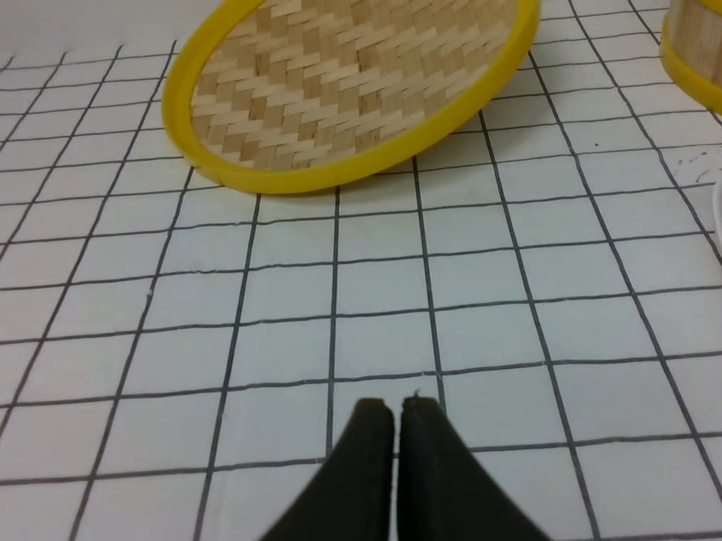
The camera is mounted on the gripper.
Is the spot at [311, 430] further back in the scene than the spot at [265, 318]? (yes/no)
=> No
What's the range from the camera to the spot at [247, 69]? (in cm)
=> 50.5 centimeters
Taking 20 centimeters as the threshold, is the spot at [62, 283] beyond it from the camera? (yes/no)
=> Yes
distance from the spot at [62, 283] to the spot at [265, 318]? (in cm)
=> 12.0 centimeters
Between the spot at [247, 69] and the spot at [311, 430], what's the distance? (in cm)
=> 31.5 centimeters
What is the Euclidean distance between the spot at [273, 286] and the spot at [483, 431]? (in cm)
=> 13.6 centimeters
